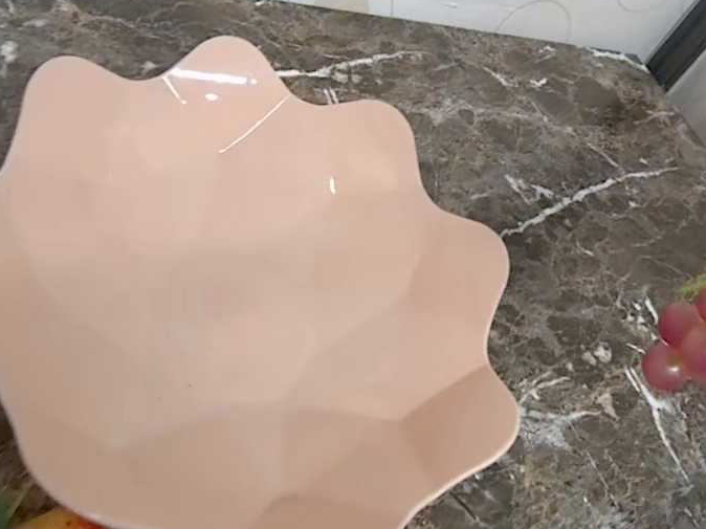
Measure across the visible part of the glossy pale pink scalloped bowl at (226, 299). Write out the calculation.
Actual size ≈ 23.4 cm
Edges: (28, 86), (414, 512)
Size in pixels = √((414 - 28)² + (512 - 86)²) = 575 px
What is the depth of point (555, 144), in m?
0.600
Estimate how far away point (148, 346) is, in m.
0.318
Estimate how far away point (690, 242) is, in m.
0.595
